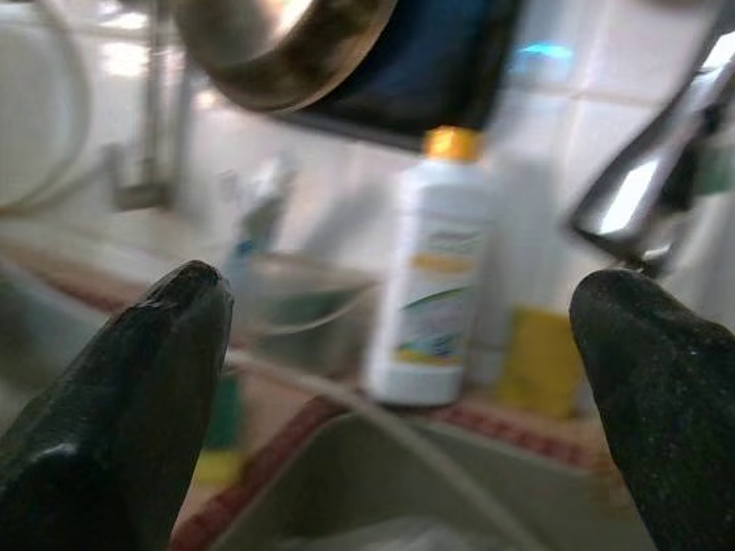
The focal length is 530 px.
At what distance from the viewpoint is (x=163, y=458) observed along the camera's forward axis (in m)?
0.07

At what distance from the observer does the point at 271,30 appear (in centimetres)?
42.7

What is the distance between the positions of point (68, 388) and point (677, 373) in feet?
0.25

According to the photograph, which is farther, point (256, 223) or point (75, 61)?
point (75, 61)

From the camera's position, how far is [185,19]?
476 millimetres

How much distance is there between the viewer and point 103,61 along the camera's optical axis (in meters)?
0.58

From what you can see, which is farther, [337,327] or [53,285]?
[53,285]

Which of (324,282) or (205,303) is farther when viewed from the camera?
(324,282)

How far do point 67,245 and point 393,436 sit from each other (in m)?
0.49

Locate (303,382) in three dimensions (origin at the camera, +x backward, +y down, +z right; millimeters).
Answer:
(-438, 89, -53)

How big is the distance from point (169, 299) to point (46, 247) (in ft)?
2.30

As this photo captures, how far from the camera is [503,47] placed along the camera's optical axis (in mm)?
427

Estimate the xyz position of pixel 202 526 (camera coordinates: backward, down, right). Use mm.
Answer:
(-279, 133, -88)

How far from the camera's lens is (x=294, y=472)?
14.67 inches

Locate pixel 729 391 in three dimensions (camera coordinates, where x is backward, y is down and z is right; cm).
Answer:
(-6.5, 1.4, 4.4)

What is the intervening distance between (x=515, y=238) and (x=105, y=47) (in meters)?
0.49

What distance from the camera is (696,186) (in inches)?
8.91

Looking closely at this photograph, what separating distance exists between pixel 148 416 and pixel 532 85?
0.47m

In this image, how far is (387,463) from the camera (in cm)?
43.0

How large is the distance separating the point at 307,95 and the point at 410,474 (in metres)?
0.33

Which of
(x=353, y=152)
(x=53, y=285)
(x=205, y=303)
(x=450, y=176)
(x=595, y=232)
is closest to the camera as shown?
(x=205, y=303)

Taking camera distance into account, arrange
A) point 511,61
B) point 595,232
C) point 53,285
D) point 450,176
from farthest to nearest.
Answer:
point 53,285 → point 511,61 → point 450,176 → point 595,232

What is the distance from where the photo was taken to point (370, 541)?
390 mm
